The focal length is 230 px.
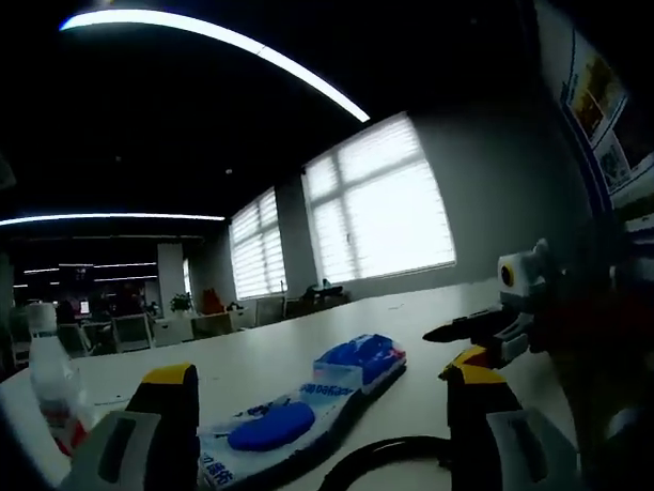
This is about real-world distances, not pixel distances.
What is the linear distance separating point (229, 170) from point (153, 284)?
3288 millimetres

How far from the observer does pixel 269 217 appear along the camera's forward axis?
13.230 ft

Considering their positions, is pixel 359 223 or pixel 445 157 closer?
pixel 445 157

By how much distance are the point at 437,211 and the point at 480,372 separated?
252.7 cm

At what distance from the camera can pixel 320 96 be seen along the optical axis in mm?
2499

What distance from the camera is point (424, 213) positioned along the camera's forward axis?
237.4 centimetres

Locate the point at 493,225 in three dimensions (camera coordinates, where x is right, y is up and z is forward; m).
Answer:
(1.669, 0.234, 1.814)

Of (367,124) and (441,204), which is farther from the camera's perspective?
(367,124)

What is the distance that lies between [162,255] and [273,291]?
9.589 ft

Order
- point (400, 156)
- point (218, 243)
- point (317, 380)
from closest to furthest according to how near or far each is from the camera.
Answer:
point (317, 380)
point (400, 156)
point (218, 243)

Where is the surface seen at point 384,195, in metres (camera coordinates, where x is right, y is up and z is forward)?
(0.710, 0.633, 2.712)

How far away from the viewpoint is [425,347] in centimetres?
40.9

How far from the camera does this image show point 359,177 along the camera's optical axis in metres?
2.93

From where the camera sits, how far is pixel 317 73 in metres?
1.94

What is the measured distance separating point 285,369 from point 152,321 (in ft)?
7.77

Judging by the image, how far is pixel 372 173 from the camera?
2.81m

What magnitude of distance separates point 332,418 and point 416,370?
7.53 inches

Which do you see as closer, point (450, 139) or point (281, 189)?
point (450, 139)

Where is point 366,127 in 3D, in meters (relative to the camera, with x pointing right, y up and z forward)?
(0.547, 1.685, 2.876)

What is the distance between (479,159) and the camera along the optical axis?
189.1cm

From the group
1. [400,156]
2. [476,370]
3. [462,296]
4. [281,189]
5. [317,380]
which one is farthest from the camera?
[281,189]

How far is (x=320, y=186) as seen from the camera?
3.38 m

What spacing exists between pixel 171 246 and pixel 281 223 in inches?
117.40
